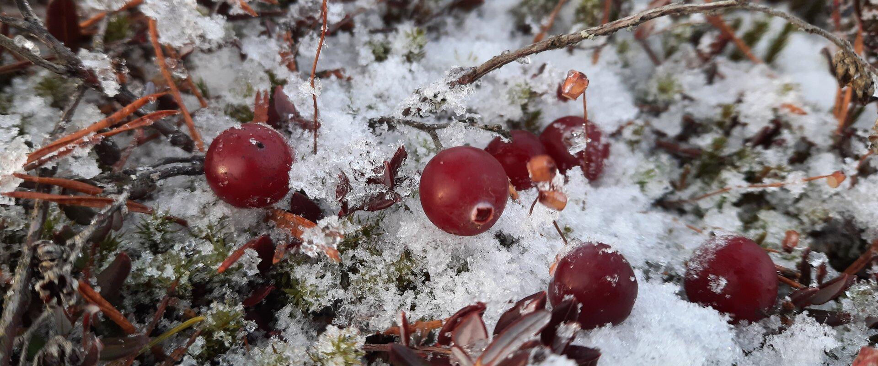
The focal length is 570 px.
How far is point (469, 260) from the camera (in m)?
0.082
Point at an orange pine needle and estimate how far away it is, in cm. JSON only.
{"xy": [91, 139], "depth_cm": 7.5}
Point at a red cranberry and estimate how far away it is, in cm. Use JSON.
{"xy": [732, 277], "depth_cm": 7.8}
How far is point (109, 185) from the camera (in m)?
0.077
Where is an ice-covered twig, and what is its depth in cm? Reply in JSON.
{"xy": [440, 126], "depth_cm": 8.5}
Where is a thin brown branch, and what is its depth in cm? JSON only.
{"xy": [174, 86], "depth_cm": 9.0}
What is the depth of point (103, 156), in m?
0.082
